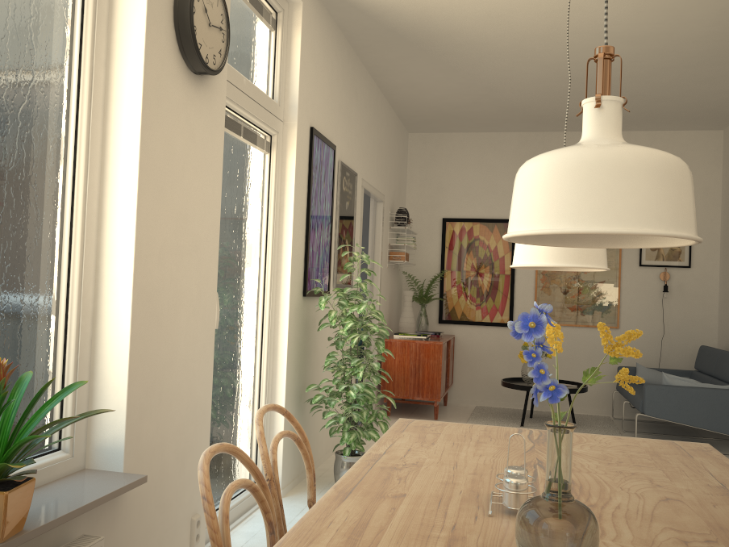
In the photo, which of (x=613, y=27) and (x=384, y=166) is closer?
(x=613, y=27)

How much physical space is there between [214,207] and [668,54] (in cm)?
369

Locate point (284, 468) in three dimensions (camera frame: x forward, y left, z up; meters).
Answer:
(3.96, 0.44, -1.08)

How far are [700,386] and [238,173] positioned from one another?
4.11 m

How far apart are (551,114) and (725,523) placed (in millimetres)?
5964

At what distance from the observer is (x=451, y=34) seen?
15.8 feet

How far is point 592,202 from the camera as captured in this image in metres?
0.78

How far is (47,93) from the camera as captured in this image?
7.01 ft

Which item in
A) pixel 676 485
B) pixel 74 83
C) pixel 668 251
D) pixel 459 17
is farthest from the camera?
pixel 668 251

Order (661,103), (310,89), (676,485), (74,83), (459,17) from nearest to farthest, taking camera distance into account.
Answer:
(676,485), (74,83), (310,89), (459,17), (661,103)

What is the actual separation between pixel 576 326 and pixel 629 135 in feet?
6.63

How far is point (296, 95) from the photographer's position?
397cm

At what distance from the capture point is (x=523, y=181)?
0.85m

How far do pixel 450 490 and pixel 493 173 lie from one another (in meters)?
6.48

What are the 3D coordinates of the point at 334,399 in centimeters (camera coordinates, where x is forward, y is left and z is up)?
(405, 17, -71)

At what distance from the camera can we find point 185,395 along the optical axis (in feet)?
8.94

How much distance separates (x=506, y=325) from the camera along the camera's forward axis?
24.7 ft

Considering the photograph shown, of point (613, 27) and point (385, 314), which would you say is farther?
point (385, 314)

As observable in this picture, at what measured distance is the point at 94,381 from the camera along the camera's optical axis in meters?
2.34

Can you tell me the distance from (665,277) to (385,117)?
3248mm

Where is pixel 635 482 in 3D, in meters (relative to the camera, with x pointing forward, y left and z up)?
(1.58, -0.59, -0.46)

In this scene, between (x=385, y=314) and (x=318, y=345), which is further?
(x=385, y=314)

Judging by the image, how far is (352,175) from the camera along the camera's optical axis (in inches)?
206
